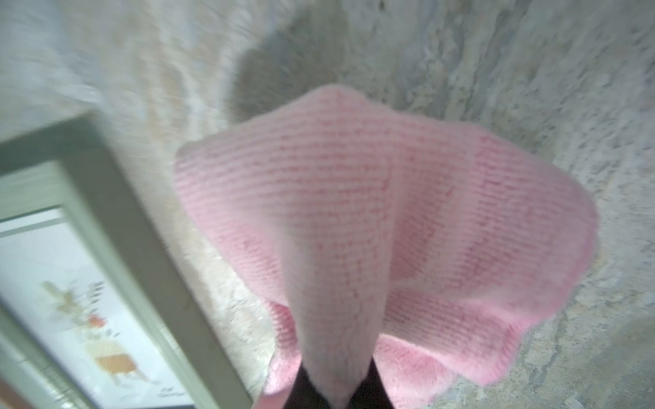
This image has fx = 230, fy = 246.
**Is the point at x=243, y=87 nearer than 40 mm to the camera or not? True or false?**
false

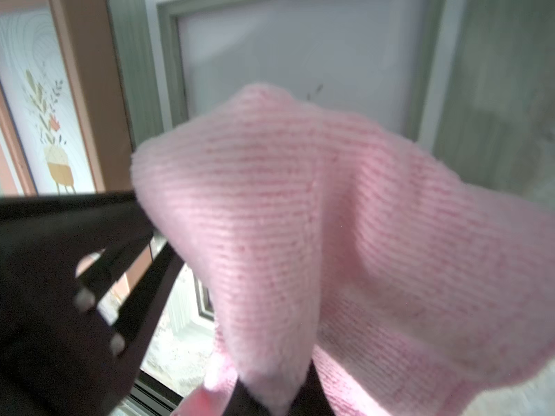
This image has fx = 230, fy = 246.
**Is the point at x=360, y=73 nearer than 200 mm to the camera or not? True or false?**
true

